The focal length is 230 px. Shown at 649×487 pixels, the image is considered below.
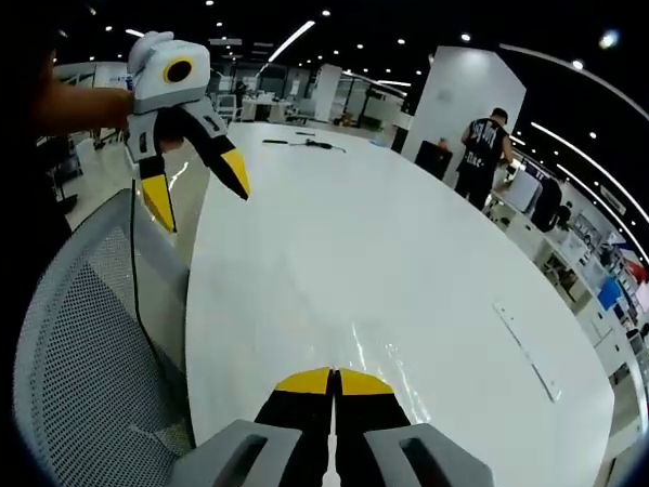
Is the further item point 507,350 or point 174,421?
point 507,350

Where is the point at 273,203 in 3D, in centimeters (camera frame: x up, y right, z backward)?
(9.2, -11.7, -51.6)

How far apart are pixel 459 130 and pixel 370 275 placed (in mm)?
2559

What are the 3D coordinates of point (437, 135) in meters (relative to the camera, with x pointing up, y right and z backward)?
(1.327, 1.338, -2.310)

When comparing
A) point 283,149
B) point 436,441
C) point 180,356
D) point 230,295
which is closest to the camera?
point 436,441

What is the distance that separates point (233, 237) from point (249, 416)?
298 millimetres

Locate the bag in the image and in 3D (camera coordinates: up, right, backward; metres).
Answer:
(360, 354), at (-0.142, 0.045, -0.267)

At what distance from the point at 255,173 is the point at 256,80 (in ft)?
19.50

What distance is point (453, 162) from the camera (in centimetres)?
220.2

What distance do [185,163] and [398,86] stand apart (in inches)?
199.18

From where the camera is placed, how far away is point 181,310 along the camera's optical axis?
264 mm

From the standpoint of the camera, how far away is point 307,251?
40.7 cm

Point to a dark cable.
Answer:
[307,143]

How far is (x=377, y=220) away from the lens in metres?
0.57

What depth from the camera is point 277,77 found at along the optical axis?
4.81 meters

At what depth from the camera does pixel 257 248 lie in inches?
15.13

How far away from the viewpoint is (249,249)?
1.239 ft

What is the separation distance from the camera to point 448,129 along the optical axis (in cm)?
216.1

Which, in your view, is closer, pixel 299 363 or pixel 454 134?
pixel 299 363
